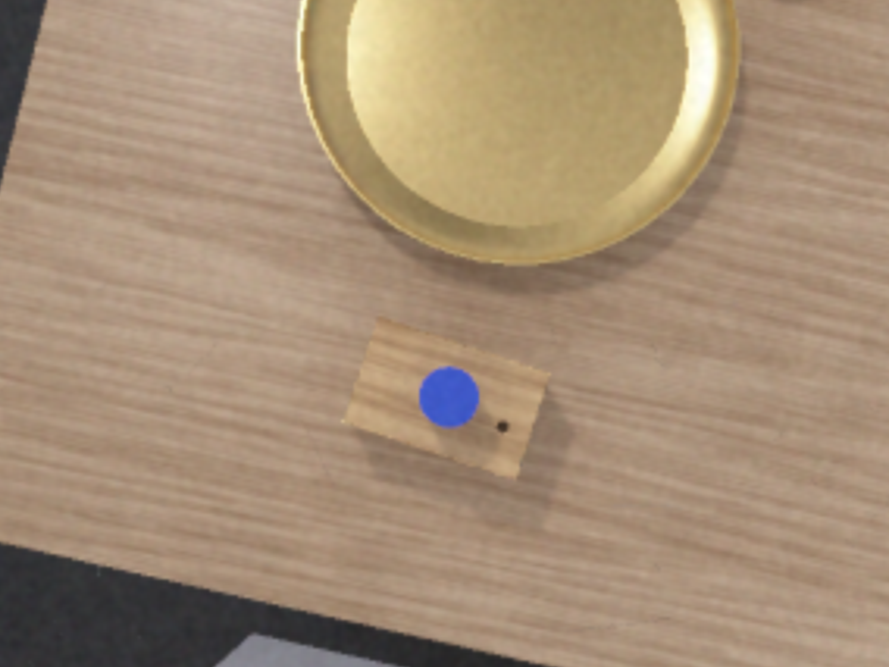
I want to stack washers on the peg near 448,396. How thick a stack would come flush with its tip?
23mm

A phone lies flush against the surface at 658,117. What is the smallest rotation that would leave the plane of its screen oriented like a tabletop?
1 degree

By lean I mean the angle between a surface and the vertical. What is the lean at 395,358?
90 degrees

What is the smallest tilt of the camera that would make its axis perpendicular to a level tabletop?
7 degrees

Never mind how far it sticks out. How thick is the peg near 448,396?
23mm

